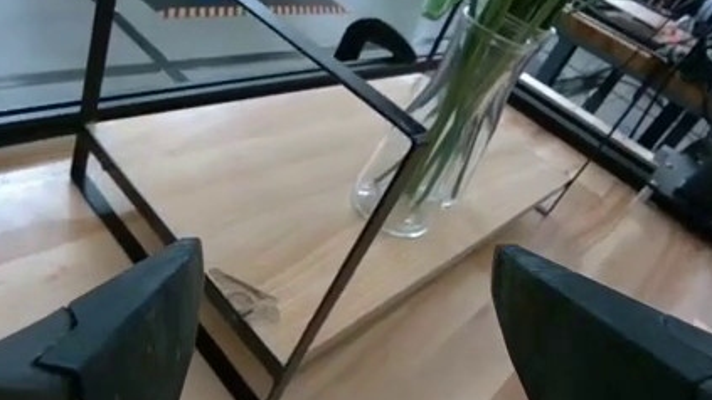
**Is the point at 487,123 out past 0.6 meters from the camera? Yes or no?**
no

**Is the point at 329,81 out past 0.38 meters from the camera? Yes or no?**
yes

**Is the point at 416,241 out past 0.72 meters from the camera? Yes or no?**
no

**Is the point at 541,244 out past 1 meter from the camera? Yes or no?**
no

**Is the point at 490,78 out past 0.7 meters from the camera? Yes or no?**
no

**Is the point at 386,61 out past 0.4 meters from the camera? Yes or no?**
yes

